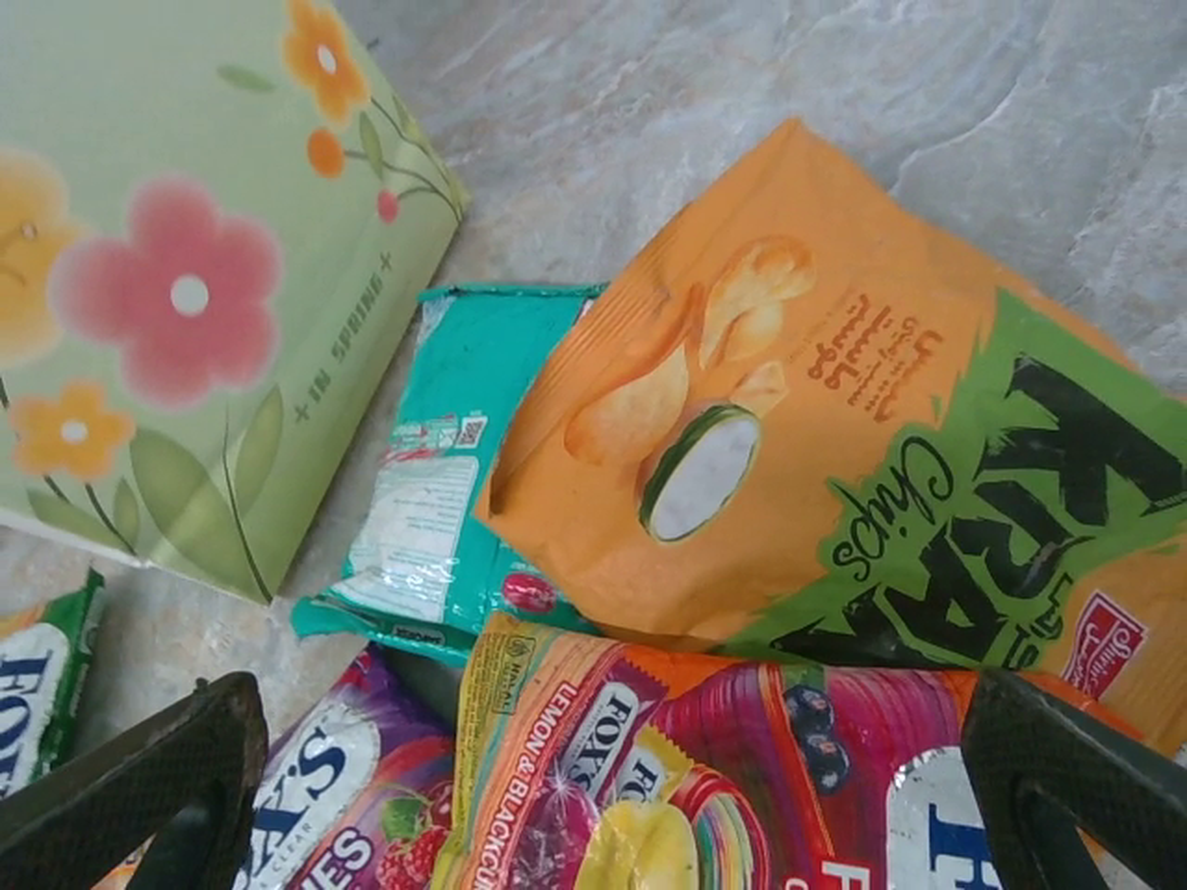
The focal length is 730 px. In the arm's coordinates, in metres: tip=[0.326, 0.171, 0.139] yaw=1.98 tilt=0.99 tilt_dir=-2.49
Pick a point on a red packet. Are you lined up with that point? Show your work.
Red packet: pixel (742, 779)
Spot straight below the gripper: (745, 763)
Error right in the picture ≈ -0.002 m
Error up in the picture ≈ -0.004 m
Picture right, in the arm's axes = (cos(yaw), sin(yaw)) = (cos(1.98), sin(1.98)) = (-0.398, 0.917)
Picture up, in the arm's axes = (-sin(yaw), cos(yaw)) = (-0.917, -0.398)
Move = error right · picture right + error up · picture up = -0.002 · (-0.398, 0.917) + (-0.004) · (-0.917, -0.398) = (0.004, 0.000) m
New position = tip + move = (0.326, 0.171) + (0.004, 0.000) = (0.330, 0.171) m
Distance to move = √(0.004² + 0.000²) = 0.004 m
Lined up (within 0.02 m)? 0.004 < 0.02, so yes
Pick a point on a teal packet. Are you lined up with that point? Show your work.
Teal packet: pixel (446, 501)
Spot straight below the gripper: (745, 763)
Error right in the picture ≈ -0.095 m
Error up in the picture ≈ 0.084 m
Picture right, in the arm's axes = (cos(yaw), sin(yaw)) = (cos(1.98), sin(1.98)) = (-0.398, 0.917)
Picture up, in the arm's axes = (-sin(yaw), cos(yaw)) = (-0.917, -0.398)
Move = error right · picture right + error up · picture up = -0.095 · (-0.398, 0.917) + 0.084 · (-0.917, -0.398) = (-0.039, -0.121) m
New position = tip + move = (0.326, 0.171) + (-0.039, -0.121) = (0.287, 0.050) m
Distance to move = √((-0.039)² + (-0.121)²) = 0.127 m
Lined up (within 0.02 m)? 0.127 ≥ 0.02, so no
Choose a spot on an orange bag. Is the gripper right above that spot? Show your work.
Orange bag: pixel (835, 464)
Spot straight below the gripper: (745, 763)
Error right in the picture ≈ 0.030 m
Error up in the picture ≈ 0.067 m
Picture right, in the arm's axes = (cos(yaw), sin(yaw)) = (cos(1.98), sin(1.98)) = (-0.398, 0.917)
Picture up, in the arm's axes = (-sin(yaw), cos(yaw)) = (-0.917, -0.398)
Move = error right · picture right + error up · picture up = 0.030 · (-0.398, 0.917) + 0.067 · (-0.917, -0.398) = (-0.073, 0.001) m
New position = tip + move = (0.326, 0.171) + (-0.073, 0.001) = (0.253, 0.172) m
Distance to move = √((-0.073)² + 0.001²) = 0.073 m
Lined up (within 0.02 m)? 0.073 ≥ 0.02, so no
